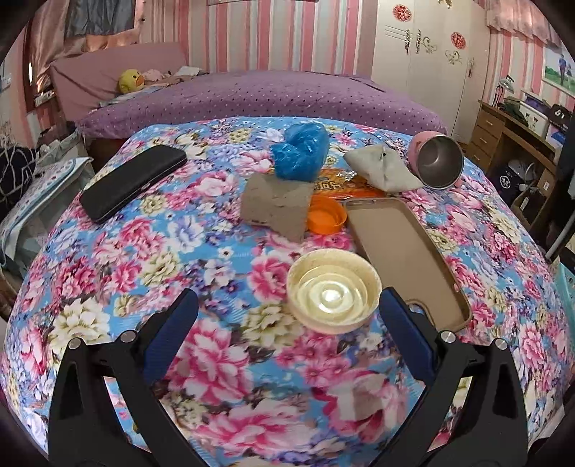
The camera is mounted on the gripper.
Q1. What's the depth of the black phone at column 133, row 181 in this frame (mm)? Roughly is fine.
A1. Estimated at 215 mm.

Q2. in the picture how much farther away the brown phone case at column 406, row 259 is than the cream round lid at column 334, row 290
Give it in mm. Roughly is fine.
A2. Close to 27 mm.

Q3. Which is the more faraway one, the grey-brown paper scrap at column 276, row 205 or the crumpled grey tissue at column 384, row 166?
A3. Probably the crumpled grey tissue.

